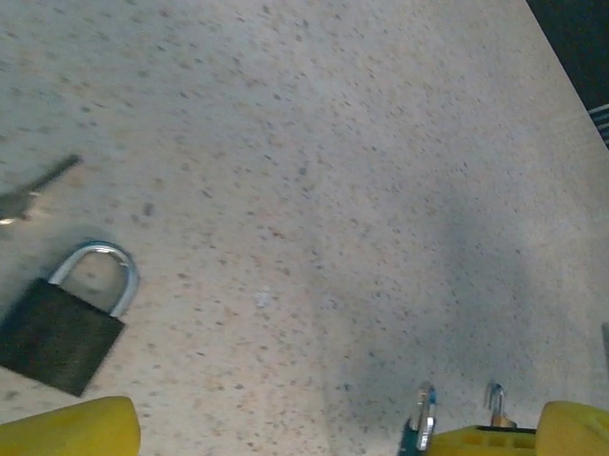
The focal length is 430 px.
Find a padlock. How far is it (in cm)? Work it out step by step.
Position in the image: (53, 338)
Edge pixels: (28, 377), (113, 244)
Apparent size = √((113 − 28)² + (377 − 244)²) = 158 px
Actual size ≈ 5.0 cm
Distance from the camera = focal length × actual size / apparent size = 430 × 5.0 / 158 = 13.6 cm
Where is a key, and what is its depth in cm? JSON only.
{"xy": [6, 207], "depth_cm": 13.7}
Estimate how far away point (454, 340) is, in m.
0.312
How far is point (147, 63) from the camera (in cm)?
17.5
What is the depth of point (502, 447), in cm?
19.2
